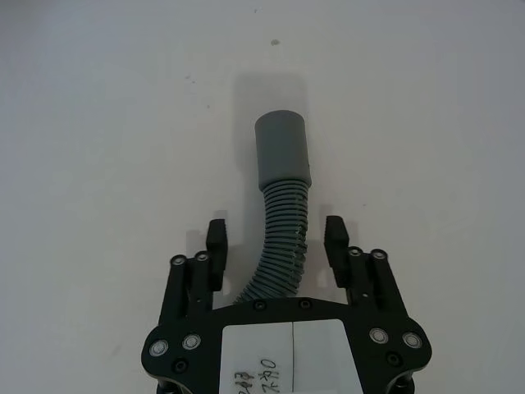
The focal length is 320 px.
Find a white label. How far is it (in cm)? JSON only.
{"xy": [291, 349], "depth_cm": 10.1}
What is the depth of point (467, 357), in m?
0.16
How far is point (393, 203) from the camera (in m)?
0.18
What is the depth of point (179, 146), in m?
0.18
